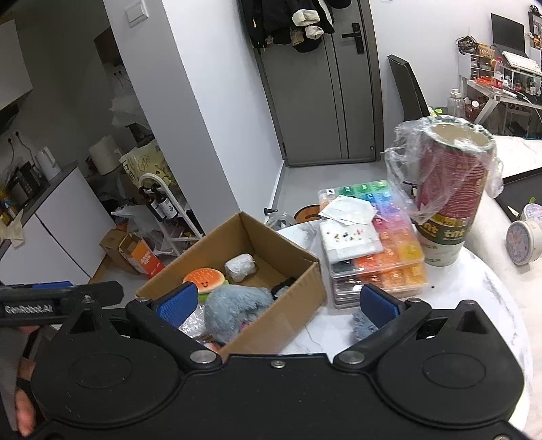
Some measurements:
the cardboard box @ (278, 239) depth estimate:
0.330 m
